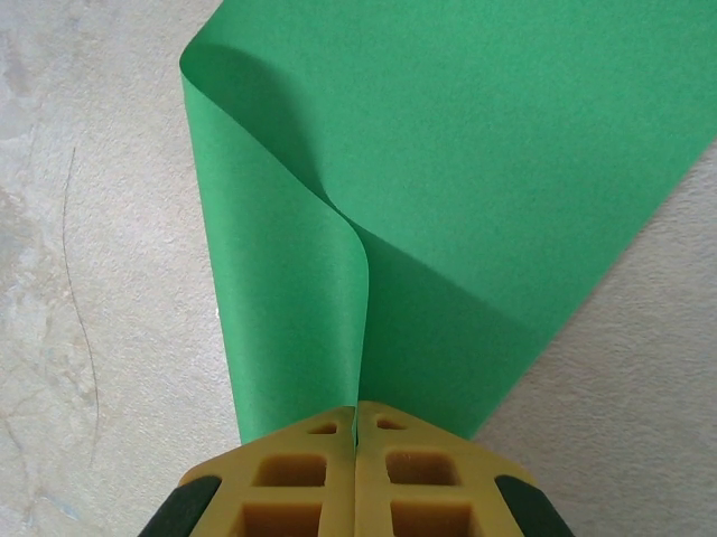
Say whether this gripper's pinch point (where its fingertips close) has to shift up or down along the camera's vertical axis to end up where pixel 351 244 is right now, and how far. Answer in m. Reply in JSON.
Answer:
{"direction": "up", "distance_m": 0.038}

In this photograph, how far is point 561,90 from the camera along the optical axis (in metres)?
0.074

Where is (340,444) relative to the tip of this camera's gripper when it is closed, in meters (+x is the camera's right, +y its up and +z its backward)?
(-0.003, 0.004, 0.021)

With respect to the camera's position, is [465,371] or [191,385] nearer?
[465,371]

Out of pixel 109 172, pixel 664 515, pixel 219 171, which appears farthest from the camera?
pixel 109 172

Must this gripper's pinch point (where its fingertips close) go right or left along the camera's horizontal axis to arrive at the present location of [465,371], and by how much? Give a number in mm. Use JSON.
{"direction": "right", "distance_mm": 21}

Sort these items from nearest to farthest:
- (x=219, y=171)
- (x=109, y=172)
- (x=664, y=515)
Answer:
1. (x=664, y=515)
2. (x=219, y=171)
3. (x=109, y=172)

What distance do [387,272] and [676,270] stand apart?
0.164ft

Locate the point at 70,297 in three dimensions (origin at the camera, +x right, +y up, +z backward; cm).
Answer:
(-8.6, -0.9, -13.2)

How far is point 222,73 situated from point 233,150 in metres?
0.018

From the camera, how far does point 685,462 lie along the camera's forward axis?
2.94 inches

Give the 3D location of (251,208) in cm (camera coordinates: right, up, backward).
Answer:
(-2.3, 1.3, -9.9)

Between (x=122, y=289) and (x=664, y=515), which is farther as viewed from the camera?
(x=122, y=289)

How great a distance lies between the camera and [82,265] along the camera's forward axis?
0.129 meters

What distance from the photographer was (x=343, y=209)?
9.2 centimetres

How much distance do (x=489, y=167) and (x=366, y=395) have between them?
52mm

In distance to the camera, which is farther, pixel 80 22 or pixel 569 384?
pixel 80 22

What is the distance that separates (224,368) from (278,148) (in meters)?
0.056

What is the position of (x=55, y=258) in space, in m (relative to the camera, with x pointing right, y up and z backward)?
(-0.092, 0.002, -0.133)

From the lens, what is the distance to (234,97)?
0.326 feet

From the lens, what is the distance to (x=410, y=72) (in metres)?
0.084

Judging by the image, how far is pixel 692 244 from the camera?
72 mm

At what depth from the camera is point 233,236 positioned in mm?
101

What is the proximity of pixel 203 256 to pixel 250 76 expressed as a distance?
0.045m

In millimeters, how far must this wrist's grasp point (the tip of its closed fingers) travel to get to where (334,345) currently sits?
18

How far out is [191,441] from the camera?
0.385ft

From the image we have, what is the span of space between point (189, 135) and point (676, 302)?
4.32 inches
